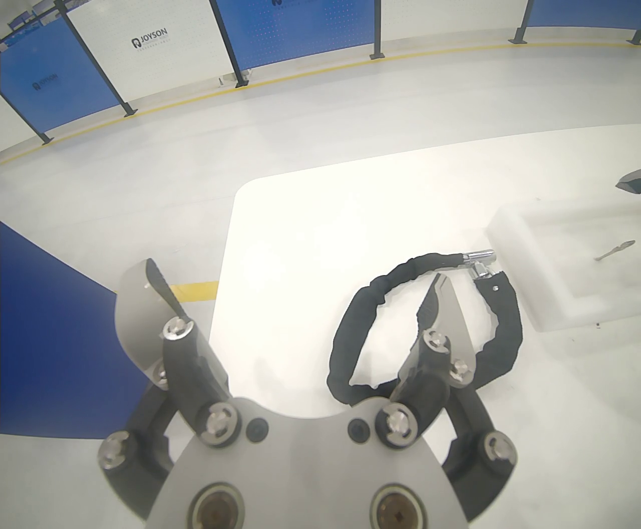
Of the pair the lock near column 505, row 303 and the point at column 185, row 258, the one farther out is the point at column 185, row 258.
